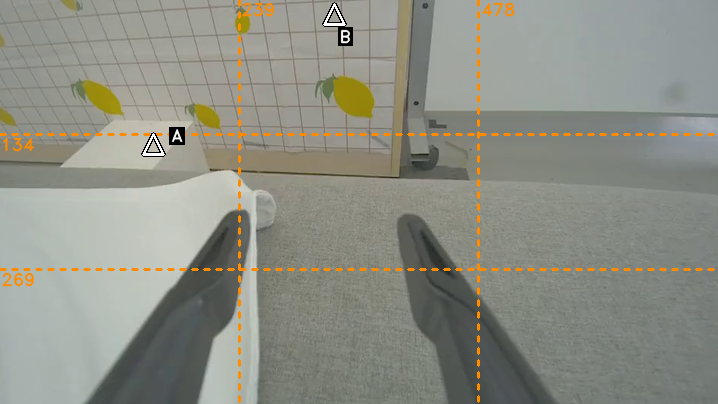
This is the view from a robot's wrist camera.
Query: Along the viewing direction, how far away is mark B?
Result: Roughly 25.4 in
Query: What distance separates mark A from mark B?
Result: Roughly 18.3 in
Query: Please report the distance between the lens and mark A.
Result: Roughly 29.6 in
